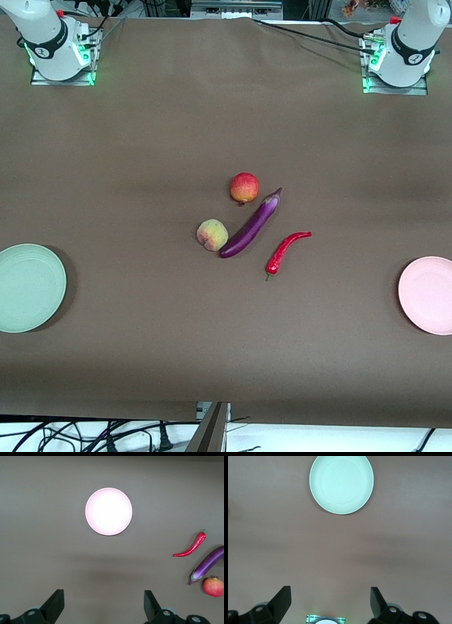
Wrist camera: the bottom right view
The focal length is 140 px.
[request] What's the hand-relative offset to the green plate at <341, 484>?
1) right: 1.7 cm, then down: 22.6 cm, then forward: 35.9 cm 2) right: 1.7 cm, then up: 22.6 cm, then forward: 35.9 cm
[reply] 2)
